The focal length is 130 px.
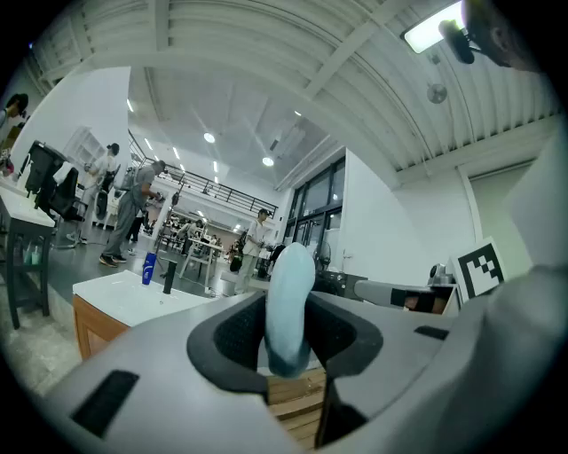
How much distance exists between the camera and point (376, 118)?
1.239 metres

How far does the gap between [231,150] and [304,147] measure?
3531 millimetres

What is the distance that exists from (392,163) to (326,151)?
3.163 metres

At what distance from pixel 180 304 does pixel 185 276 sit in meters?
2.249

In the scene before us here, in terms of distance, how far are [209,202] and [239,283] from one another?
4.971m

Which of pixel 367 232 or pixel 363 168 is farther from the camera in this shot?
pixel 363 168

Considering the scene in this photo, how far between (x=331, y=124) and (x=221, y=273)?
4.224 m

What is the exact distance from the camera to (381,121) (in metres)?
1.258

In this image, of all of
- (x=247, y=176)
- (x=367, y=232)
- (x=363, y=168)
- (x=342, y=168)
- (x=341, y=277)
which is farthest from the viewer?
(x=247, y=176)

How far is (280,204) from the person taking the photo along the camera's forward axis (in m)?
7.258

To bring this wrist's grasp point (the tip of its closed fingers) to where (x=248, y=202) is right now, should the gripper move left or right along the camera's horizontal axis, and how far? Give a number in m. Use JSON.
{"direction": "left", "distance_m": 1.820}

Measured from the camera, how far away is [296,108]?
4.008ft

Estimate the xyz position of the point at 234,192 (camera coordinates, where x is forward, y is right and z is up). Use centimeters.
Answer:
(663.8, -252.0, 176.3)

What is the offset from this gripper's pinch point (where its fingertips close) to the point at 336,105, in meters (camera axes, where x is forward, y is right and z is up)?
(1.078, 0.617, 1.467)

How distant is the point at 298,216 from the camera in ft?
17.692

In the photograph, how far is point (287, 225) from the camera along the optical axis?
619.0 cm

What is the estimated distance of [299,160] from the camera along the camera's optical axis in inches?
220.22

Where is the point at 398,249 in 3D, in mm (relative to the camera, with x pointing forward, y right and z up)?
(1674, 1758, -353)

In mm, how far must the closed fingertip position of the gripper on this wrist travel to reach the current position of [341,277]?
1741

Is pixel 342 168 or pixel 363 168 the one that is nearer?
pixel 363 168

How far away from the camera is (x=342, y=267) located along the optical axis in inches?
98.78

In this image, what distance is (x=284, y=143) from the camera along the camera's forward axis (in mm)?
4983

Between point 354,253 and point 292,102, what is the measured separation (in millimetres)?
2565

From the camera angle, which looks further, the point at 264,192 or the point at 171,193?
the point at 264,192

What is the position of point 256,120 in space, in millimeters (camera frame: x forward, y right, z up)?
(4245, -995, 4043)

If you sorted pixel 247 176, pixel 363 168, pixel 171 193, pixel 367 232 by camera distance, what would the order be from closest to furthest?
pixel 367 232
pixel 363 168
pixel 171 193
pixel 247 176

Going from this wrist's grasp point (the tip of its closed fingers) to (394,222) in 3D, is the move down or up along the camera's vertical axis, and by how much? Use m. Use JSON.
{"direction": "up", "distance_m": 0.128}
